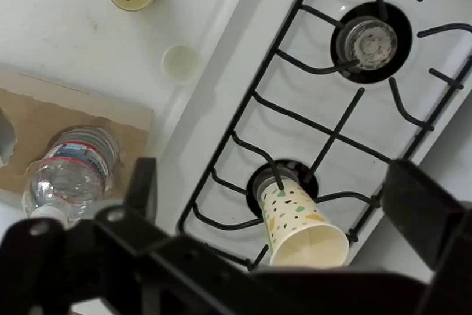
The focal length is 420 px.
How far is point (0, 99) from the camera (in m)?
0.41
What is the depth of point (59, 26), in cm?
46.3
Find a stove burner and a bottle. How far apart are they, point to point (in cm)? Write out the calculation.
Stove burner: pixel (372, 42), depth ~ 52.5 cm
Bottle: pixel (68, 184), depth ~ 35.4 cm
Difference in the image plane ~ 36.1 cm
Depth difference = 52.5 - 35.4 = 17.1 cm
Total distance = sqrt(difference in the image plane**2 + depth difference**2) = sqrt(36.1**2 + 17.1**2) = 39.9 cm
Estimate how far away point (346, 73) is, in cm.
54.2
